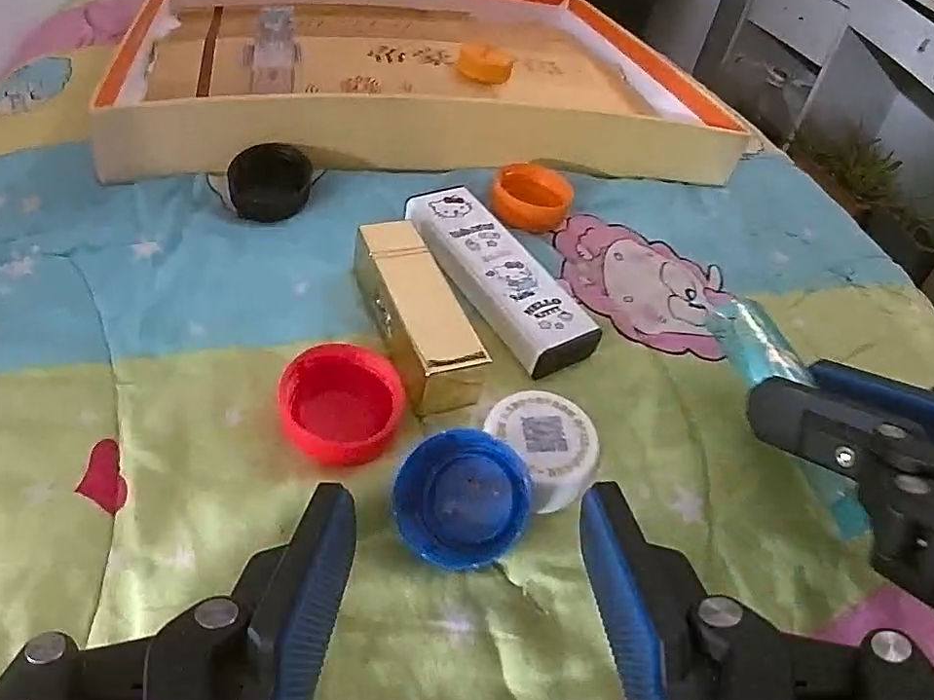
To get the orange cap at pixel [528, 196] over to the gold box at pixel [436, 350], would it have to move closer to the camera or farther from the camera? Closer.
What depth direction, closer to the camera or farther from it, takes the blue cap at pixel [464, 490] to the orange cap at pixel [528, 196]? Farther.
Is the blue cap at pixel [464, 490] skinnier than 5 cm? (yes/no) Yes.
The orange cap at pixel [528, 196] stays where it is. Does the blue cap at pixel [464, 490] need to move up or down in the image to get there? Up.
If the orange cap at pixel [528, 196] is your reference, is the gold box at pixel [436, 350] up or down in this image? Down.
